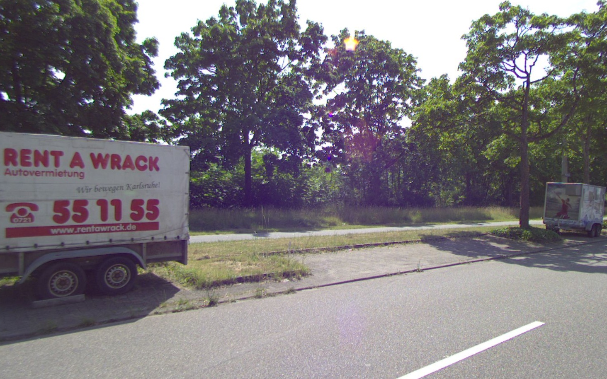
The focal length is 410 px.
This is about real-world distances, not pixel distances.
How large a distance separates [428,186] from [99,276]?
114 feet

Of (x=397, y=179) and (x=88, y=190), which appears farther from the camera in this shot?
(x=397, y=179)

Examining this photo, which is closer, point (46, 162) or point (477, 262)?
point (46, 162)

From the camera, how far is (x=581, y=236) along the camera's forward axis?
682 inches

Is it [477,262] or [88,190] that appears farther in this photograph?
[477,262]

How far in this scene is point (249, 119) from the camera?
2117cm

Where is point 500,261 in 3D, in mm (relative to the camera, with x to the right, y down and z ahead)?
(5240, 1830, 10623)

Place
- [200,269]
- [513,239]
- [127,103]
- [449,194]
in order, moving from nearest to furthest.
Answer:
[200,269] < [513,239] < [127,103] < [449,194]

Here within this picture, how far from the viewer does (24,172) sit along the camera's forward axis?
583cm

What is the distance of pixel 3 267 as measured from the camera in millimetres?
5680

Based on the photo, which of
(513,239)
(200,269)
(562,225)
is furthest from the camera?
(562,225)

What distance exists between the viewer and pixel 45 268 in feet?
19.5

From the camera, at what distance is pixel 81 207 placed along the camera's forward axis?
20.4 feet

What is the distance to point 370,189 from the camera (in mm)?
36846

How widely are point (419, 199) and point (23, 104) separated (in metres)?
28.6

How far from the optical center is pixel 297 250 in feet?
35.3

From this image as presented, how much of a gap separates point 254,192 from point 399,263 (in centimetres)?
2356

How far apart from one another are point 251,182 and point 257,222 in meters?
11.3

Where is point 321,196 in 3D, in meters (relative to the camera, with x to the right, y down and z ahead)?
(1.28, 0.51, 28.28)

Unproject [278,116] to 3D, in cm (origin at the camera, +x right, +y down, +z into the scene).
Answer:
(-126, -354, 2099)

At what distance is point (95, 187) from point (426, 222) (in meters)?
18.7

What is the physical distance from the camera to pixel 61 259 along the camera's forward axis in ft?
19.6

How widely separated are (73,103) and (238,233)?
8607mm
